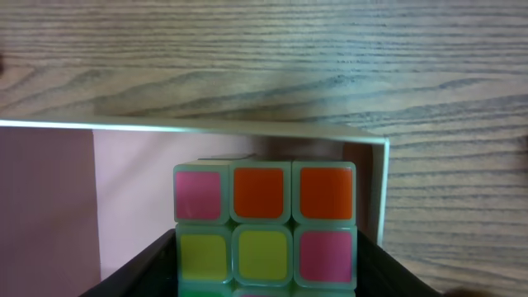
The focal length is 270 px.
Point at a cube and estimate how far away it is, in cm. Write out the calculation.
Location: (262, 242)
Edges: (233, 255), (292, 255)
Apparent span = 292 - 233 = 59 px
Real span: about 1.8 cm
Distance from the camera = focal length * real span / apparent span = 270 * 1.8 / 59 = 8.2 cm
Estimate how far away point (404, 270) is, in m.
0.064
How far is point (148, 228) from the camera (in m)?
0.208
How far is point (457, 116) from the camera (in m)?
0.166
